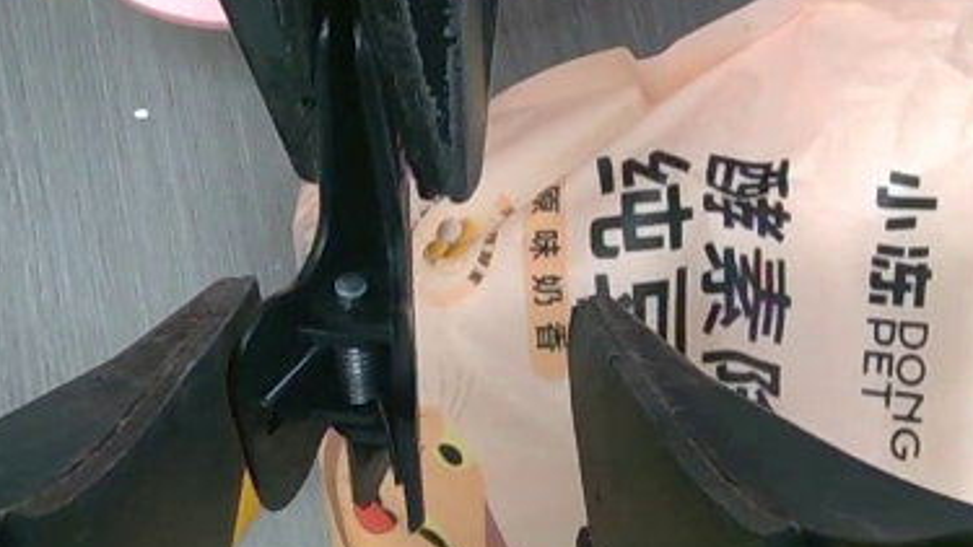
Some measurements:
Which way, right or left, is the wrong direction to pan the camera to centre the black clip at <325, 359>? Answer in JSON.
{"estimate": "right"}
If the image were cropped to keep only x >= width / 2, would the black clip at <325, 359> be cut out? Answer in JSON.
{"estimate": "yes"}
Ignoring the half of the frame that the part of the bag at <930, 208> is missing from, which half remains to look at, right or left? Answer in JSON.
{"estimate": "right"}
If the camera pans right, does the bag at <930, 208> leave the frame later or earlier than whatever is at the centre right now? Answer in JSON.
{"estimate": "later"}
